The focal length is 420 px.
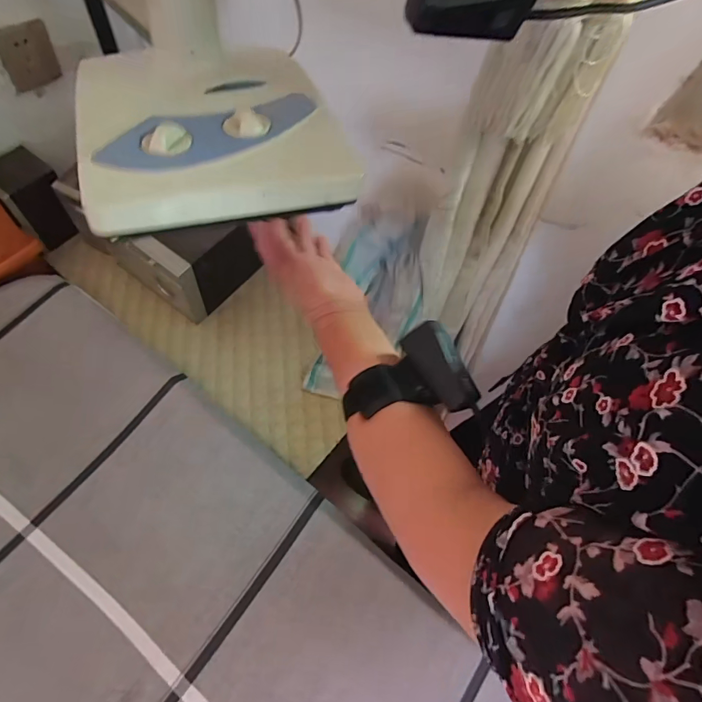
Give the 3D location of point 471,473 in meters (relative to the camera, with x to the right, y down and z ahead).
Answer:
(0.079, 0.084, 0.289)

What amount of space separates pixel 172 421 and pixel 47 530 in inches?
8.65

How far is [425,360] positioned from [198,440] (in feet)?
1.41

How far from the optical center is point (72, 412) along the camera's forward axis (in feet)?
1.97

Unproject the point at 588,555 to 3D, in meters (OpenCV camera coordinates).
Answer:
(0.094, 0.083, 0.174)

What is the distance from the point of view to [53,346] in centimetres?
63.6

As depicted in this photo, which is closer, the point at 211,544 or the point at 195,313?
the point at 211,544

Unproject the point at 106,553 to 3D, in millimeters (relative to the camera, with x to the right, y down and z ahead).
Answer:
(-333, 276, 522)

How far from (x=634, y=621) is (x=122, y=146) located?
1.105 feet

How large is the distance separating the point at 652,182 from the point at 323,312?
390 millimetres

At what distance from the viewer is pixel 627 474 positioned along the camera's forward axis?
18.5cm

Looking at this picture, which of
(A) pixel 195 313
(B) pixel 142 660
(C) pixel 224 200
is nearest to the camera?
(C) pixel 224 200

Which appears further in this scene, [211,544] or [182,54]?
[211,544]

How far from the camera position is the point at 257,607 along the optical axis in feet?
1.73

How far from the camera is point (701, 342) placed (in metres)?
0.19

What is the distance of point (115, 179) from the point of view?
235mm

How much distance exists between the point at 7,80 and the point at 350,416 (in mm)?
845

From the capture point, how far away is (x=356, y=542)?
0.58m

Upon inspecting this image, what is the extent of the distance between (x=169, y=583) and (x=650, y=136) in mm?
748

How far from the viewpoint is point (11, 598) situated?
48.5 centimetres

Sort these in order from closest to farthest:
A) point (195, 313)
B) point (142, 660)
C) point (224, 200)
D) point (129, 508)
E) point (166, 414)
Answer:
1. point (224, 200)
2. point (142, 660)
3. point (129, 508)
4. point (166, 414)
5. point (195, 313)

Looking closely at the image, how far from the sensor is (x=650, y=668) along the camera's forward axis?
0.447 feet

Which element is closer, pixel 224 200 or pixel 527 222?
pixel 224 200
